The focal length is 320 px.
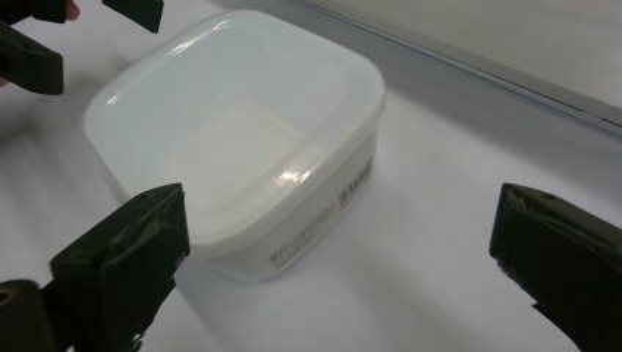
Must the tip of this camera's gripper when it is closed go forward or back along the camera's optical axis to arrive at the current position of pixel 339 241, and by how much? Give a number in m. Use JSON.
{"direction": "forward", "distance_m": 0.055}

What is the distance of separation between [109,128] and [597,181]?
0.240 m

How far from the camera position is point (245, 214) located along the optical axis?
0.360 ft

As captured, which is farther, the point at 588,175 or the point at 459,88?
the point at 459,88

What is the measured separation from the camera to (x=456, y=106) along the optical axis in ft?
0.664

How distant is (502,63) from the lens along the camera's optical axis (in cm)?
19.5

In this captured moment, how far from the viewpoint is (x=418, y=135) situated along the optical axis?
0.639 feet

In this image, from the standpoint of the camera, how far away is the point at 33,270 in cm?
18.5

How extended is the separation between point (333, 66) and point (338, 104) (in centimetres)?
2.3

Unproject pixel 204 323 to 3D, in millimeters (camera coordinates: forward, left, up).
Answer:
(155, 52, -72)

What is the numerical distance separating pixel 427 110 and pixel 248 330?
16.5cm

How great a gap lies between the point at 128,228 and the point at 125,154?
84mm

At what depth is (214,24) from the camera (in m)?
0.177

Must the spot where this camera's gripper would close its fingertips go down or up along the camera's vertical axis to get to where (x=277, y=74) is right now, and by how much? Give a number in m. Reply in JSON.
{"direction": "up", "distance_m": 0.054}

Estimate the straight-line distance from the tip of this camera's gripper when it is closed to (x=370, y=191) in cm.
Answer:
7.1

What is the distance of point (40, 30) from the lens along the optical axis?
1.112 feet

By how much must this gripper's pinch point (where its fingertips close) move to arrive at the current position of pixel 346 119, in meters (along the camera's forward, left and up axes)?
(0.013, -0.006, 0.029)

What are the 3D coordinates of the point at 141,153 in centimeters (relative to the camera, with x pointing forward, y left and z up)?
(13.4, 7.1, 0.9)

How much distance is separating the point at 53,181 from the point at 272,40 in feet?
0.608

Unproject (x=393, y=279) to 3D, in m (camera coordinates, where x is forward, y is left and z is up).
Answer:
(0.152, -0.040, -0.050)

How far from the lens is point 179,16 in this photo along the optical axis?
31.6 cm

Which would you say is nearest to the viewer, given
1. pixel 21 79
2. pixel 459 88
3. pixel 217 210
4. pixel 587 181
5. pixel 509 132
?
pixel 217 210

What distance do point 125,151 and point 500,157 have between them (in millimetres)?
190

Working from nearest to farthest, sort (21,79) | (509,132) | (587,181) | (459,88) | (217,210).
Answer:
(217,210)
(21,79)
(587,181)
(509,132)
(459,88)

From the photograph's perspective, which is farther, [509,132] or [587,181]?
[509,132]

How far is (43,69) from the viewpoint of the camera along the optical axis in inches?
5.44

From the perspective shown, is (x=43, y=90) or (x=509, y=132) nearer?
(x=43, y=90)
